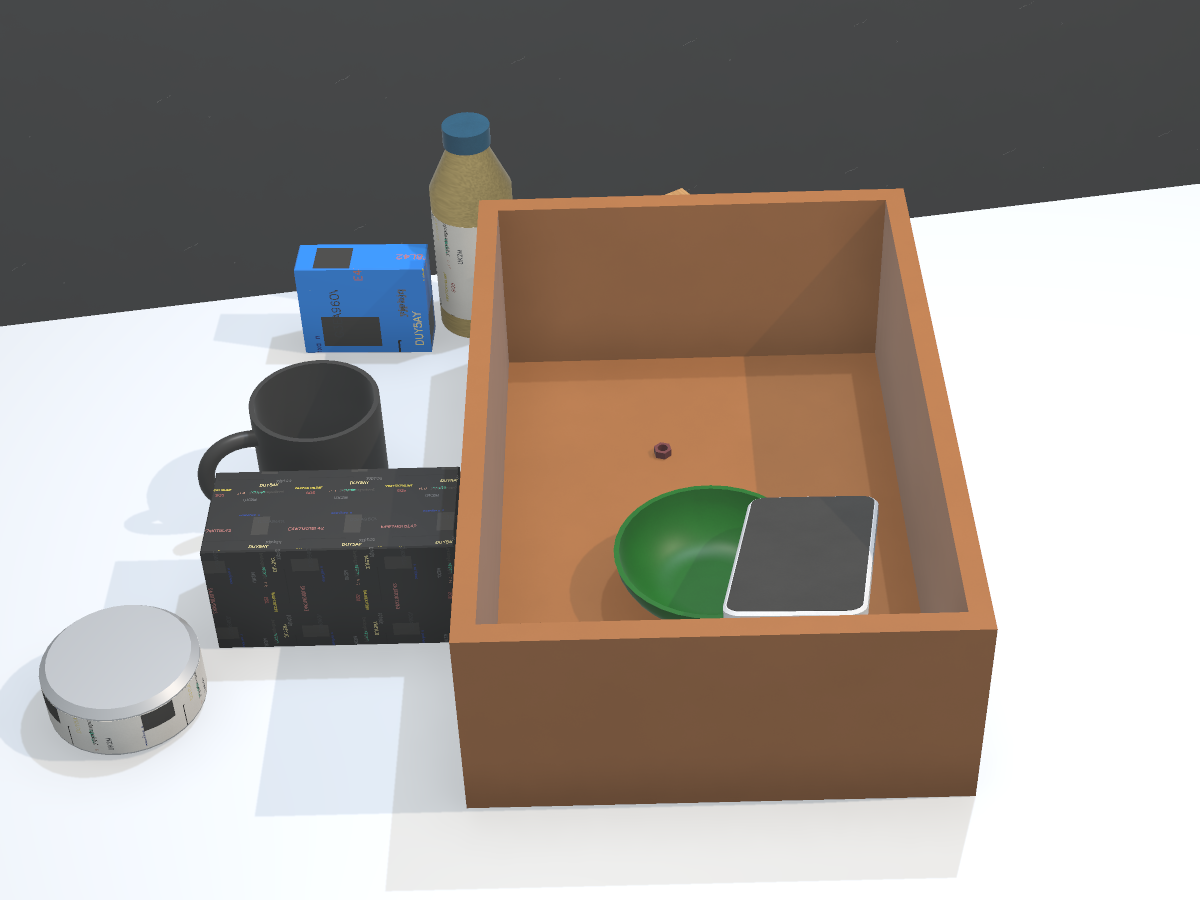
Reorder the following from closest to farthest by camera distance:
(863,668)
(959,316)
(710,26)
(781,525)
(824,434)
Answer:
1. (863,668)
2. (781,525)
3. (824,434)
4. (959,316)
5. (710,26)

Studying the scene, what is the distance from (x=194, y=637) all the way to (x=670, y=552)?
0.272 meters

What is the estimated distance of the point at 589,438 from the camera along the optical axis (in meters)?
1.290

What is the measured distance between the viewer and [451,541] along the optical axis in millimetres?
1117

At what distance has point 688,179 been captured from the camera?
1798 millimetres

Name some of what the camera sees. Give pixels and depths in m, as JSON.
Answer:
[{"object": "phone", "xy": [804, 558], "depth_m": 1.102}]

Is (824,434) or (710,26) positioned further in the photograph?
(710,26)

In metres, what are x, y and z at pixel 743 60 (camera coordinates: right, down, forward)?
(0.119, -0.322, 1.732)

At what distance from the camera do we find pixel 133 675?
3.613 ft

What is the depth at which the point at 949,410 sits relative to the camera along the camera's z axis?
1.116 meters

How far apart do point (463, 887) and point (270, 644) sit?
0.669ft

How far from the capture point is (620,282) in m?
1.310

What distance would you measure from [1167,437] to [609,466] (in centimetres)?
34.2

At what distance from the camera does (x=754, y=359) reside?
4.414ft

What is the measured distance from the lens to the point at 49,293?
69.49 inches

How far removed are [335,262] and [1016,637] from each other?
0.489 m

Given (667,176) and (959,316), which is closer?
(959,316)

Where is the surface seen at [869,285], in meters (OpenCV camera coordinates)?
(0.169, -0.103, 1.313)
